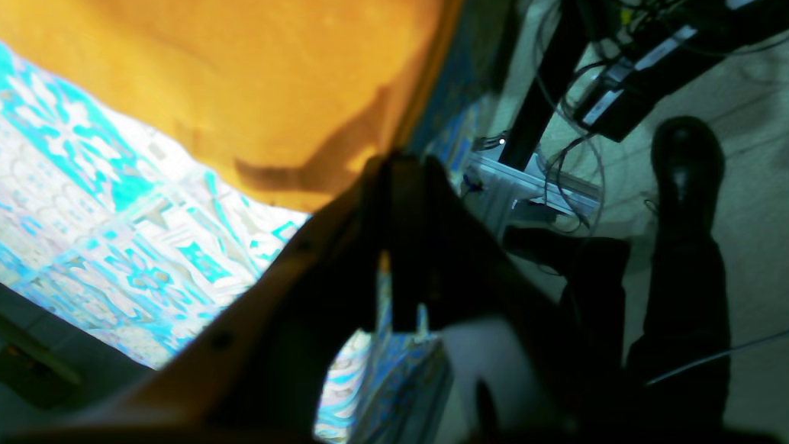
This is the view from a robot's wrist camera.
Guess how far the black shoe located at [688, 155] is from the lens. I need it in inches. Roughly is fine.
29 inches
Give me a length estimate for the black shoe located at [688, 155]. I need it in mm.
206 millimetres
